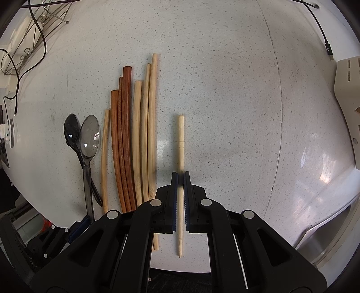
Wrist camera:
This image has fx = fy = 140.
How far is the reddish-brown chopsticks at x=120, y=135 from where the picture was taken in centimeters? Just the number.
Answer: 12.7
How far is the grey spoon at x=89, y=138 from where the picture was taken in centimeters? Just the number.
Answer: 13.8
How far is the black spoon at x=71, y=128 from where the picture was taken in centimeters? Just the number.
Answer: 13.2
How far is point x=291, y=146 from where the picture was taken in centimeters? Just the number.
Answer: 11.0
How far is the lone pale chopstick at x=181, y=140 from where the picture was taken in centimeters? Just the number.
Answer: 12.2
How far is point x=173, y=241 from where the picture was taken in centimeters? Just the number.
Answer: 15.2
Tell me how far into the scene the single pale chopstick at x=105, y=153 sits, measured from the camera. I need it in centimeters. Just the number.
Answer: 13.6
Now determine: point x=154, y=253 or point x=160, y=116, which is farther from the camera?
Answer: point x=154, y=253
